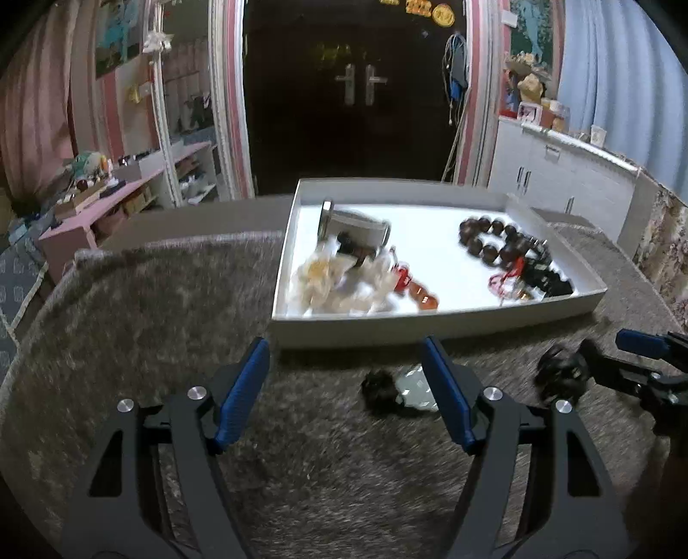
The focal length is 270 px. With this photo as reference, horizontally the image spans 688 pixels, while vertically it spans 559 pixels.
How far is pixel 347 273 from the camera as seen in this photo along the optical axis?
8.27 inches

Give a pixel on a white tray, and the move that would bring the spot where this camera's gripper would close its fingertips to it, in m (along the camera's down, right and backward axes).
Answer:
(430,329), offset (0.002, 0.059, -0.041)

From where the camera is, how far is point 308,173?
171.9 cm

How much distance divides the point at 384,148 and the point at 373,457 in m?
1.807

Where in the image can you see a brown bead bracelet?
(486,237)

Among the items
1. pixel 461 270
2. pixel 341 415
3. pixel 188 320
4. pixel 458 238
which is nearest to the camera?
pixel 341 415

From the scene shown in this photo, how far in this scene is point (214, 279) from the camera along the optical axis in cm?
23.4

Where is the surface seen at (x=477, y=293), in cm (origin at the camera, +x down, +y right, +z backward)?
(1.8, 12.5, -22.6)

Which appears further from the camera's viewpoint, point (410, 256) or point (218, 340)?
point (410, 256)

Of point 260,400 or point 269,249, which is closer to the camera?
point 260,400

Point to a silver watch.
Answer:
[356,227]

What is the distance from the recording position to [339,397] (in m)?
0.153

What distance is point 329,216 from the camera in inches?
9.91

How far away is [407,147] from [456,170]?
408mm

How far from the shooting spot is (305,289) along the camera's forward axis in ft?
0.673

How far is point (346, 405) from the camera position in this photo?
0.485 feet

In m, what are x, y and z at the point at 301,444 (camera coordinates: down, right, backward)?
(0.096, -0.024, -0.126)

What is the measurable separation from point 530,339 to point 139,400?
311 mm

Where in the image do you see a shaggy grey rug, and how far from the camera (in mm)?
(150, 301), 206 mm

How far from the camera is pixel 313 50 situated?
118.5 centimetres

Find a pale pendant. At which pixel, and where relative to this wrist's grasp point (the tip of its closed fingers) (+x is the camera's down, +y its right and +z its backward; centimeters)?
[412, 385], offset (3.4, 4.3, -2.2)

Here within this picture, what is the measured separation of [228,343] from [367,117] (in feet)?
5.608
